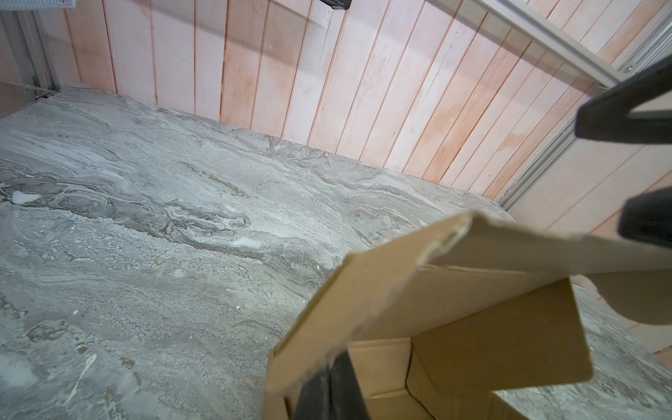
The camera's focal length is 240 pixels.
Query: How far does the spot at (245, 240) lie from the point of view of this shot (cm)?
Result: 31 cm
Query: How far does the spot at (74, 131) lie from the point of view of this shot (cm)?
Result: 34 cm
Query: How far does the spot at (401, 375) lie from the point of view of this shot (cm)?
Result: 23 cm
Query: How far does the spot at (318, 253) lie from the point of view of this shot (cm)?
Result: 34 cm
